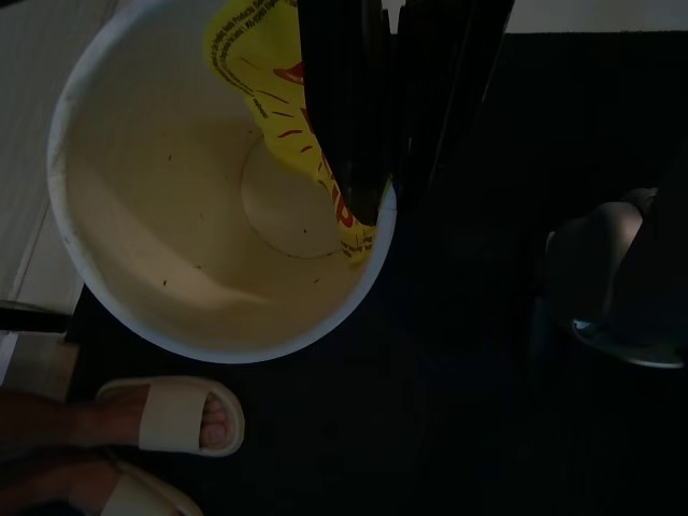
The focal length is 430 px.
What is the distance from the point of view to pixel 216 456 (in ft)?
1.832

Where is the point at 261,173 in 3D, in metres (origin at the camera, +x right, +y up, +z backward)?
(-0.037, 0.041, -0.192)

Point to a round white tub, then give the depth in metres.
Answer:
(162, 281), 0.142 metres

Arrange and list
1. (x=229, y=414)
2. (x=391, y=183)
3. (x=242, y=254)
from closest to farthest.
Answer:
1. (x=391, y=183)
2. (x=242, y=254)
3. (x=229, y=414)

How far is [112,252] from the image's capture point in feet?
0.416

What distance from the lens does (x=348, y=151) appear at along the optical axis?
0.074 metres

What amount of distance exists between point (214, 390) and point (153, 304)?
0.480m

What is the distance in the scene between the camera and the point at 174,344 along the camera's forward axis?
117 millimetres

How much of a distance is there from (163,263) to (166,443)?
49.5cm

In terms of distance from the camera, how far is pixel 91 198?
0.402 feet

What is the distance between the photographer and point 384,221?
89 mm

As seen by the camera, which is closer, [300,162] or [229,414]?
[300,162]

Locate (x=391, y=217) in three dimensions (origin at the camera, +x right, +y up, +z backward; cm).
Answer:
(1.0, 1.0, -8.9)

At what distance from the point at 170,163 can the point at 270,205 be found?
0.051m

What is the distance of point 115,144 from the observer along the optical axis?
127 millimetres

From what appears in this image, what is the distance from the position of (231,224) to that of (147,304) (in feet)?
0.209

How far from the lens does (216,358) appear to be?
0.116 metres
